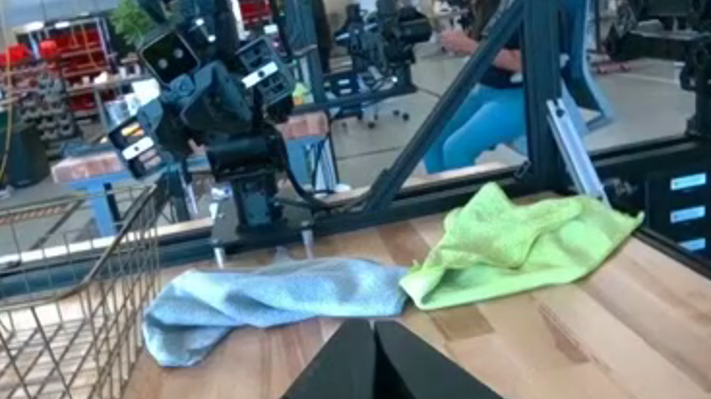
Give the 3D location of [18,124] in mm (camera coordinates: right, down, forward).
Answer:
(-2536, -560, 4608)

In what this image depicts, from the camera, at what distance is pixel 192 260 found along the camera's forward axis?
0.758 metres

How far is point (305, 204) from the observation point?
77.9 cm

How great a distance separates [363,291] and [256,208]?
0.246m

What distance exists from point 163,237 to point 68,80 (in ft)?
14.568

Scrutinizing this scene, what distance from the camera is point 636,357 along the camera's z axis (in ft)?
1.387

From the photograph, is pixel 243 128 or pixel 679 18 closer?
pixel 243 128

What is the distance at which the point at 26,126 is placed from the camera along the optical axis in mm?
4620

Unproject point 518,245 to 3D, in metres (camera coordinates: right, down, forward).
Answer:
(0.151, 0.043, 0.594)

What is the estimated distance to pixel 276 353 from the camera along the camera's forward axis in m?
0.501

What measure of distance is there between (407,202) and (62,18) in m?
4.599

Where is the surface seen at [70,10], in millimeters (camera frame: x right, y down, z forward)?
(-2096, -1384, 4579)

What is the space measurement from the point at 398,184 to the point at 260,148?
0.558 ft

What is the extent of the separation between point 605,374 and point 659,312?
0.096 m

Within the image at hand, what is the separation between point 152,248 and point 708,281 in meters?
0.582

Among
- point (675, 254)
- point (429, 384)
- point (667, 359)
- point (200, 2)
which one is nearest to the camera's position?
point (429, 384)

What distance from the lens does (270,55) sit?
2.067ft

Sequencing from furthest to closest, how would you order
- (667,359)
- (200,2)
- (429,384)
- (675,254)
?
(200,2) → (675,254) → (667,359) → (429,384)

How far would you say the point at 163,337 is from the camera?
522mm

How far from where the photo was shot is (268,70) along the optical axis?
62.7cm

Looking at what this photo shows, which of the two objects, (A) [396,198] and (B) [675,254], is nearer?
(B) [675,254]

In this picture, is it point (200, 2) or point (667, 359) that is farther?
point (200, 2)

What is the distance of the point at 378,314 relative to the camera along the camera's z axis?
53.8 cm
